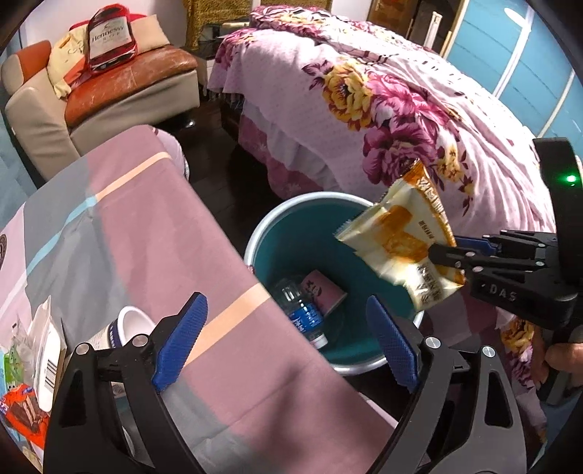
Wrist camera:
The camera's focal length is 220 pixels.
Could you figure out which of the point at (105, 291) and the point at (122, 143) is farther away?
the point at (122, 143)
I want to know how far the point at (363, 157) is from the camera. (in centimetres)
32.5 cm
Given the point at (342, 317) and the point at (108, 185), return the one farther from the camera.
the point at (342, 317)
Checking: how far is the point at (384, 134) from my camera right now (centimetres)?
28.1 cm
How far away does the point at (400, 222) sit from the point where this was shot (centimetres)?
18.7 cm
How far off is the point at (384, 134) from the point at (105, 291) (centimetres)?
38.9 cm
